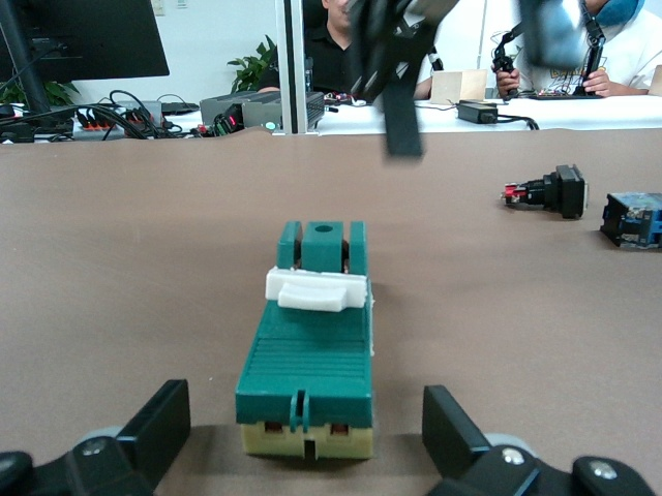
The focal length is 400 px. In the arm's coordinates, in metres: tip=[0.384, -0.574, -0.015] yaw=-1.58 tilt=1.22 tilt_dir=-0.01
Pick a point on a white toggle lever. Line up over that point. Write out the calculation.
White toggle lever: pixel (316, 290)
Where the gripper would land: (309, 403)
Gap right in the image: about 0.004 m
Gap up in the image: about 0.012 m
Image right, in the arm's axes = (cos(yaw), sin(yaw)) = (cos(-1.58), sin(-1.58)) = (-0.009, -1.000)
Image up, in the arm's axes = (-sin(yaw), cos(yaw)) = (1.000, -0.009)
Move = gap right * image right + gap up * image up = 0.004 * (-0.009, -1.000) + 0.012 * (1.000, -0.009) = (0.012, -0.004) m
New position = tip + move = (0.384, -0.574) + (0.012, -0.004) = (0.396, -0.578) m
Length of the move = sqrt(0.012^2 + (-0.004)^2) = 0.013 m
Already lined up (within 0.02 m)? 0.013 < 0.02, so yes
